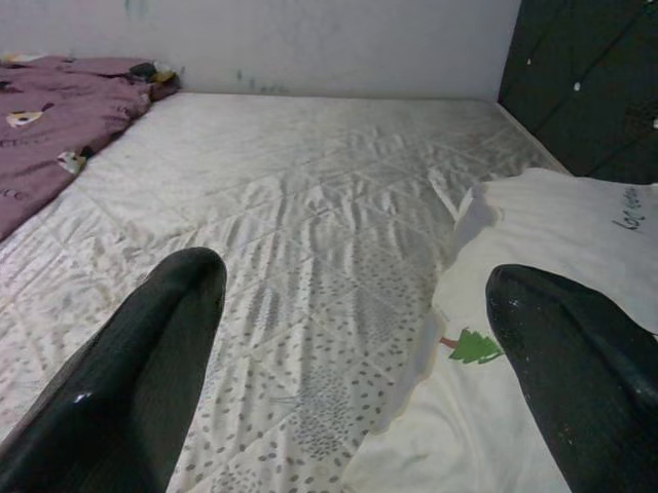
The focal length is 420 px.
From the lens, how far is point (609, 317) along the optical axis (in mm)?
71

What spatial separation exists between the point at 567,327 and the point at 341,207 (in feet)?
2.477

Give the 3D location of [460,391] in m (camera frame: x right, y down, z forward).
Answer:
(0.107, 0.123, 0.348)

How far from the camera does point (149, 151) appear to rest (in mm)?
1013

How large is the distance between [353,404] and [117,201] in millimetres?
624

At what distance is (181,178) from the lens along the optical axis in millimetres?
905

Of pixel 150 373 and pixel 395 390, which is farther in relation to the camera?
pixel 395 390

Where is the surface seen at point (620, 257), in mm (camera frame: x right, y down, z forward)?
(296, 13, 425)

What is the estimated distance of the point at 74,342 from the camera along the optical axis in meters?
0.534

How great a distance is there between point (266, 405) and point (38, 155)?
0.809 metres

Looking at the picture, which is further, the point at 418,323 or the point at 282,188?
the point at 282,188

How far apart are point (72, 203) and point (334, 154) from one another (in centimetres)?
57.2

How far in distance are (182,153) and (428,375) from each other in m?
0.841

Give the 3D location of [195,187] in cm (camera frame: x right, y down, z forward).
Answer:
(-28.4, -12.1, 87.2)

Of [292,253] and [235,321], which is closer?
[235,321]

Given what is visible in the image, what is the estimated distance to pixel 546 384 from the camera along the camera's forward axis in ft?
0.261

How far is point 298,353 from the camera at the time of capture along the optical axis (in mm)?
530

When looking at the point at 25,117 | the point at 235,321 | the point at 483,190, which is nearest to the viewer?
the point at 235,321

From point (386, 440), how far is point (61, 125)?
3.584ft

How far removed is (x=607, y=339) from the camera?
6.6 cm

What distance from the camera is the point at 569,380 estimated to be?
0.072 metres

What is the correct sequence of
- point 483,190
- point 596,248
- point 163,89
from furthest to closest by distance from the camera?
1. point 163,89
2. point 483,190
3. point 596,248

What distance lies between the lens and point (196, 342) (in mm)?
85
